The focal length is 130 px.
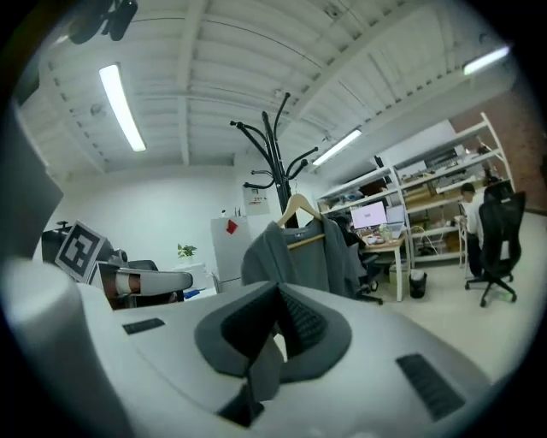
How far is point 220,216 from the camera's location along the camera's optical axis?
2.089 meters

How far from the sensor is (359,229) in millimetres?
2044

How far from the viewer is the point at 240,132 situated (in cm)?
185.6

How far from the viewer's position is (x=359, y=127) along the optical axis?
2.033 metres

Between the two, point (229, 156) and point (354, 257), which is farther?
point (229, 156)

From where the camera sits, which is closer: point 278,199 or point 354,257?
point 354,257

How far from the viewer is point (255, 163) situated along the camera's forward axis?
8.176ft

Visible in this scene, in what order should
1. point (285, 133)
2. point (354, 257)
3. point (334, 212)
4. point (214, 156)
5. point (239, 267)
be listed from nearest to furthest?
point (354, 257) < point (239, 267) < point (285, 133) < point (214, 156) < point (334, 212)

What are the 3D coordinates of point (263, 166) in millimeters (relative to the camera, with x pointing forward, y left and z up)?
(2590, 251, 1054)

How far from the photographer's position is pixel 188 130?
148.9 centimetres

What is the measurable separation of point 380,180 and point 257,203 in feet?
11.850

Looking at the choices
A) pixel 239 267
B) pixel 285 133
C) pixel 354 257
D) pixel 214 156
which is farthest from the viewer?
pixel 214 156

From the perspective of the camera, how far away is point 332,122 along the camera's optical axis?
1917 mm

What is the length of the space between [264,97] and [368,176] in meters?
2.232

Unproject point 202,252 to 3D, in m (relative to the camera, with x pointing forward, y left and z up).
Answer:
(1.837, 1.147, -0.572)

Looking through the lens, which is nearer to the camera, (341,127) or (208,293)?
(208,293)

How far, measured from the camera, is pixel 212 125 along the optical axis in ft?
5.121

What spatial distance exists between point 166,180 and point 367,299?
3465 millimetres

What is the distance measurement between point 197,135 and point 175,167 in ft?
2.397

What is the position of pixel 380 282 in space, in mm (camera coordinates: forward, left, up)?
(1591, -1687, -1062)

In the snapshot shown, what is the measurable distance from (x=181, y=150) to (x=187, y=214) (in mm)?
1031

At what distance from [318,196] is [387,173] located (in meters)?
1.801

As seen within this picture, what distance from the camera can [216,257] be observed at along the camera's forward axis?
148.6 cm
